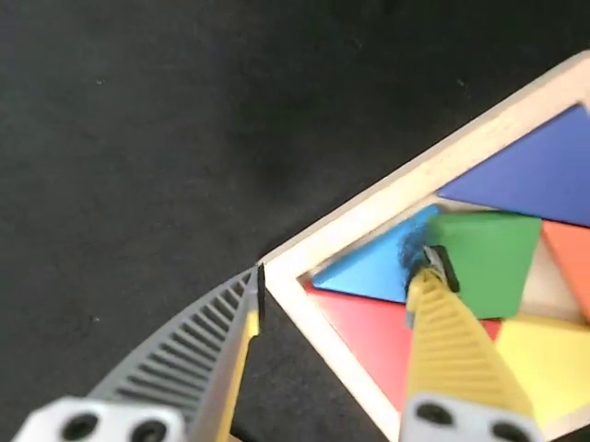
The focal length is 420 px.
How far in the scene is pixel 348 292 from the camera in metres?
0.139

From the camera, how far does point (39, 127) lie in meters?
0.132

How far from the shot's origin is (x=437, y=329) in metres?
0.099

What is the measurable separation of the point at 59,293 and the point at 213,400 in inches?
3.88

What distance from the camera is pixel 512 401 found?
76 mm

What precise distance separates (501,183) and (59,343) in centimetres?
16.5

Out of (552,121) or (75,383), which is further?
(75,383)

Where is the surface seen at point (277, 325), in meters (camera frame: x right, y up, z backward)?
(-0.003, -0.040, -0.151)

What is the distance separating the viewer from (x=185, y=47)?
0.392 feet

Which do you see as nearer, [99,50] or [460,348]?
[460,348]

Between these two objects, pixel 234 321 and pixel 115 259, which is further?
pixel 115 259

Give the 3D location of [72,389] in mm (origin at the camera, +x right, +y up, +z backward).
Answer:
(-85, -69, -168)

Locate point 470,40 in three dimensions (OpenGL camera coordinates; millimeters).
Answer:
(50, 47, -114)

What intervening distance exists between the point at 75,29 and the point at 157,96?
29 millimetres

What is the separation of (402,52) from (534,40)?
0.035m

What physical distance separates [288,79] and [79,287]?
0.104 meters

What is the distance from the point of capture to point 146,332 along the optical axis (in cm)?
15.6

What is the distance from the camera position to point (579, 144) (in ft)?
0.381

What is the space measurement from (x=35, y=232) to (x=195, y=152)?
0.215 feet

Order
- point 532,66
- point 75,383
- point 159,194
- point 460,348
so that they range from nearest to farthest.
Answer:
point 460,348 < point 532,66 < point 159,194 < point 75,383

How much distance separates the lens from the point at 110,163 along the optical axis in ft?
0.440

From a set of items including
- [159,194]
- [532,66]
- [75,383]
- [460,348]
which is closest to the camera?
[460,348]

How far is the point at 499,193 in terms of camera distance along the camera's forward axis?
12.4 cm
